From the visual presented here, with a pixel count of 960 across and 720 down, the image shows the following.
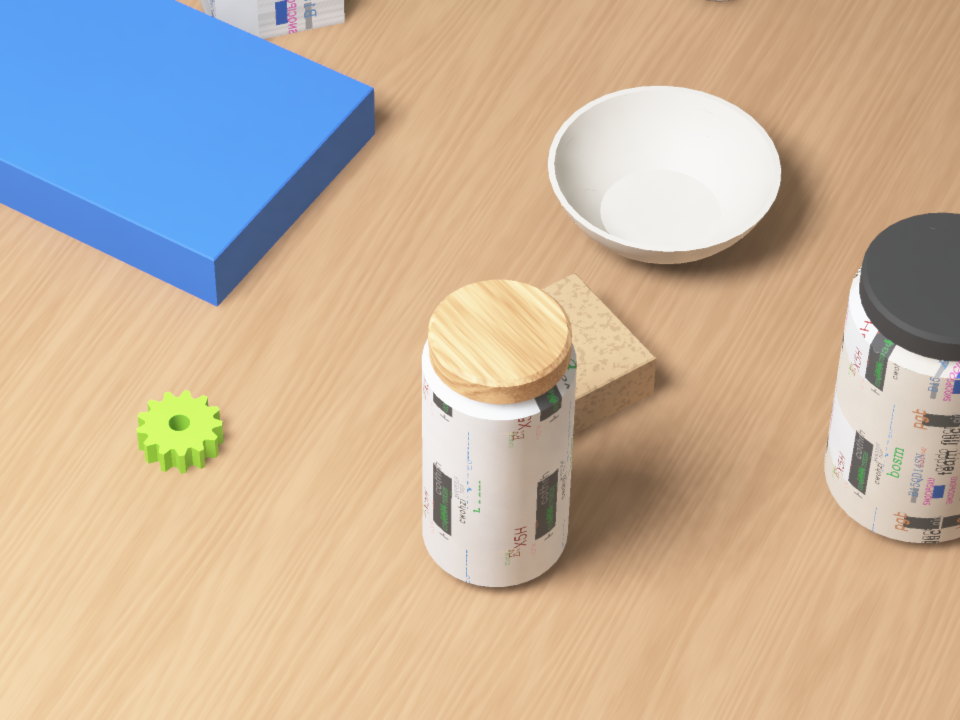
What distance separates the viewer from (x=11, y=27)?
155.9 cm

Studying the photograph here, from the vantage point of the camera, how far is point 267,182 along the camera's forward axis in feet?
4.88

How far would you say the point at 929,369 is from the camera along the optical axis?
4.265ft

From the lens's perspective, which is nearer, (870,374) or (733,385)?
(870,374)

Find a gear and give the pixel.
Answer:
(180, 432)

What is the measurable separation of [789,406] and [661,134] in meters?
0.17

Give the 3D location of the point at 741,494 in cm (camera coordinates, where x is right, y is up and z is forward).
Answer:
(11.9, -6.1, 140.9)

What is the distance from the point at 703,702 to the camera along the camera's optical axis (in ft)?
4.37

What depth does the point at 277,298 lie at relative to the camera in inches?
58.46

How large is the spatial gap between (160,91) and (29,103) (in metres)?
0.07

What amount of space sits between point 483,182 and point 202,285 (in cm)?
15.8

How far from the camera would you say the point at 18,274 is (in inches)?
58.78

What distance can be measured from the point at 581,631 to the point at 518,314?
15.6cm

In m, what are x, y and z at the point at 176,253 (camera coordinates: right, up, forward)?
(-0.144, 0.051, 1.468)

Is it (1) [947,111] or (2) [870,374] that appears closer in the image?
(2) [870,374]

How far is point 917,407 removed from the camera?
1317mm

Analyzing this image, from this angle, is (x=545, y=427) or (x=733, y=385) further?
(x=733, y=385)

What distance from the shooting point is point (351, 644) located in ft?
4.43

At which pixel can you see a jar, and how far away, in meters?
(497, 432), 1.285 meters
